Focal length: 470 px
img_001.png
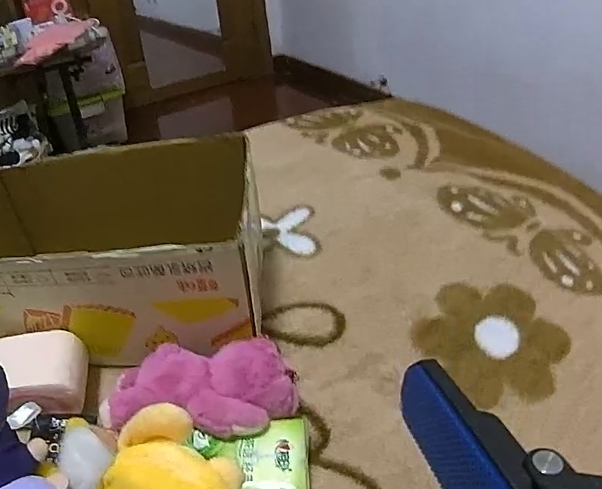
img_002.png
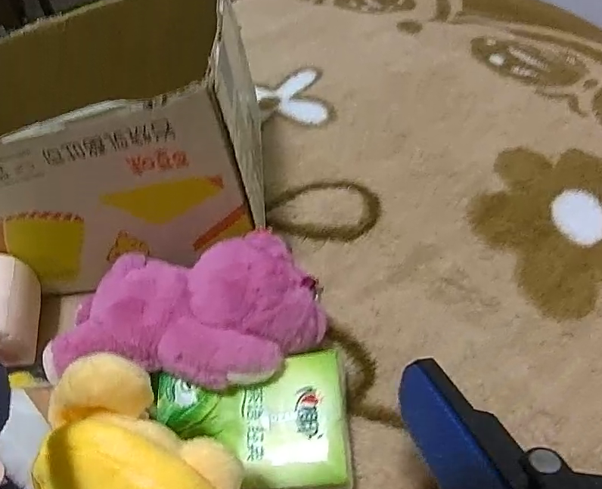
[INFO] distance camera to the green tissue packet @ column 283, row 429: 6.2 inches
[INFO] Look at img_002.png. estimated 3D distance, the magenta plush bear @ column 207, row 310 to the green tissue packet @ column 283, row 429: 2.1 inches
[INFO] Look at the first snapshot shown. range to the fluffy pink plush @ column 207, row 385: 10.2 inches
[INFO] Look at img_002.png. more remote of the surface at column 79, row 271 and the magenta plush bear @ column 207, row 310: the surface at column 79, row 271
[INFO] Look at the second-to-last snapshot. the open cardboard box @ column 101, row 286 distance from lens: 10.5 inches
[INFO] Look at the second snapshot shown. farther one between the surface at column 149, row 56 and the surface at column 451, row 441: the surface at column 149, row 56
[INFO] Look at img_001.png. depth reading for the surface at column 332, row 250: 16.2 inches
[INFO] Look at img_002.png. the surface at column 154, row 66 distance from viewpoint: 11.1 inches
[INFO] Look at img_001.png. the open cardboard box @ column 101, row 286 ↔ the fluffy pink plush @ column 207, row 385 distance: 3.5 inches
